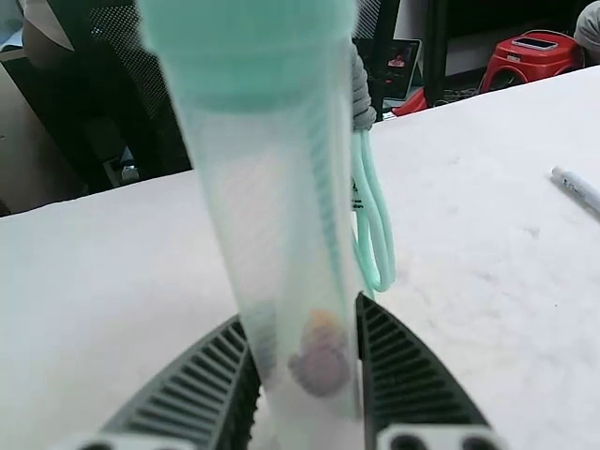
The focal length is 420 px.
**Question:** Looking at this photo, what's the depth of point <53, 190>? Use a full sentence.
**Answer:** Along the camera's viewing axis, point <53, 190> is 1145mm out.

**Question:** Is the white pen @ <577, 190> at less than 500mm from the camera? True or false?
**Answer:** true

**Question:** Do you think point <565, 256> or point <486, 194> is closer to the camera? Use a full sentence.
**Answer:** Measured from the camera, the closer of point <565, 256> and point <486, 194> is point <565, 256>.

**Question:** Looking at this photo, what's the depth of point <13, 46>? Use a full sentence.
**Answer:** Point <13, 46> sits 1087mm from the camera.

